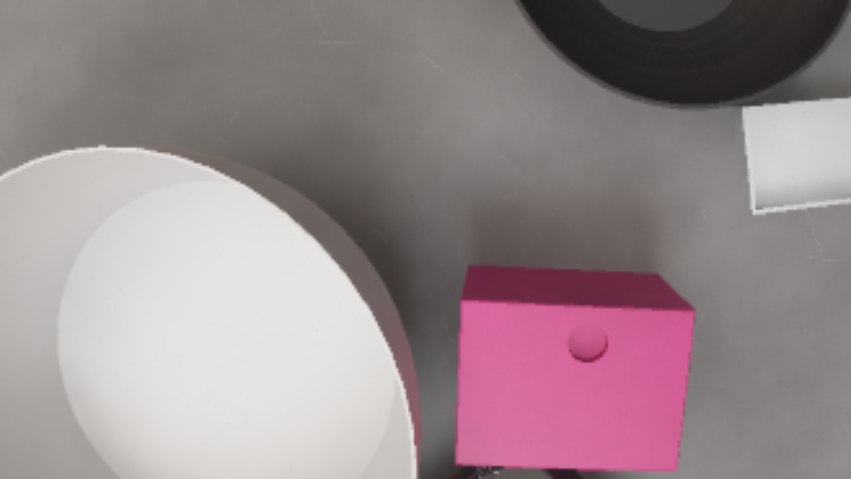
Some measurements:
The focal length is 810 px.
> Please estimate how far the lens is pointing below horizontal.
80 degrees.
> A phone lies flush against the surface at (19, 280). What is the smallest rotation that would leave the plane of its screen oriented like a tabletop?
75 degrees.
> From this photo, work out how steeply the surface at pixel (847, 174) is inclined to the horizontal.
0 degrees.
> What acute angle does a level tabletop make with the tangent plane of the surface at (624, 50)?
45 degrees.
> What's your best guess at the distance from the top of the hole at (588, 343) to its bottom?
0.5cm.
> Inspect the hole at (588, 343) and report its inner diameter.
1.4cm.
